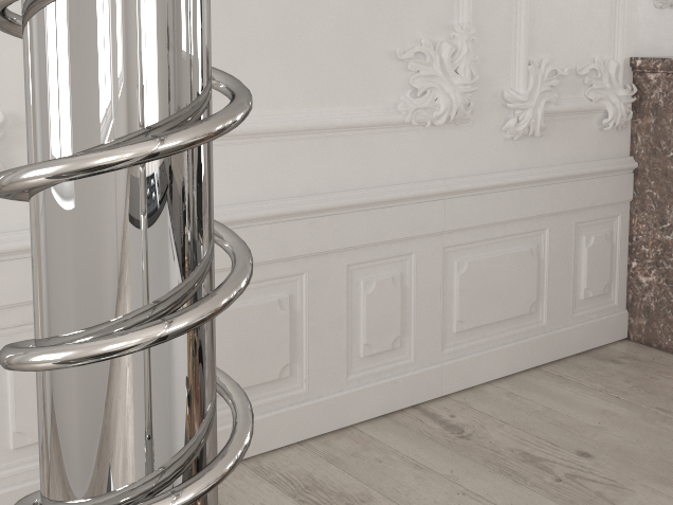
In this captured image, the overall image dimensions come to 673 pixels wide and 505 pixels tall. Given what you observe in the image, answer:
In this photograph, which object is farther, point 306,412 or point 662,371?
point 662,371

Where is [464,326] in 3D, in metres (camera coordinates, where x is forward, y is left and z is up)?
(3.52, -0.48, -0.27)

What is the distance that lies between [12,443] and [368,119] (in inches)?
55.9

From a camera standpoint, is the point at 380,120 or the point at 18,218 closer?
the point at 18,218

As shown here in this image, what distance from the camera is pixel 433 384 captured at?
347cm

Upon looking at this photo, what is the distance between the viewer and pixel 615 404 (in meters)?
3.43

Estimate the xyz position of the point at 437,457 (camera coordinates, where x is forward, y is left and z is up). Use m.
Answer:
(3.03, -0.32, -0.64)

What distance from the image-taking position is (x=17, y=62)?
2401 mm

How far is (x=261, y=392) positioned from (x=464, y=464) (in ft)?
2.21

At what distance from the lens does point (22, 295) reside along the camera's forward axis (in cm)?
251

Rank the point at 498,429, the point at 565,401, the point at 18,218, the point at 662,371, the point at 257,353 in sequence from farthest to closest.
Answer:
the point at 662,371
the point at 565,401
the point at 498,429
the point at 257,353
the point at 18,218

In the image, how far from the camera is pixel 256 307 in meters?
2.95

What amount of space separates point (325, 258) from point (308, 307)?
17 cm

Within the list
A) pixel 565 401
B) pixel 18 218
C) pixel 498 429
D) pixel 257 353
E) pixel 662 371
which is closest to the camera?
pixel 18 218

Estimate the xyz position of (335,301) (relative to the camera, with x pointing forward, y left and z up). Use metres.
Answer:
(3.14, 0.00, -0.16)

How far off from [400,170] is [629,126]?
128 centimetres

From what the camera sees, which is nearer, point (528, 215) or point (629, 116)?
point (528, 215)

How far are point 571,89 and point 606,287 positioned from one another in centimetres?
89

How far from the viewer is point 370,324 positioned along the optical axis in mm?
3241

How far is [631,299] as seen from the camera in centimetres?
408

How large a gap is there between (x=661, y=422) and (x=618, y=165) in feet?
3.68

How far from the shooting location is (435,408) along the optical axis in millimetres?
3421

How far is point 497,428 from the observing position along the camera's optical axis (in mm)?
3246
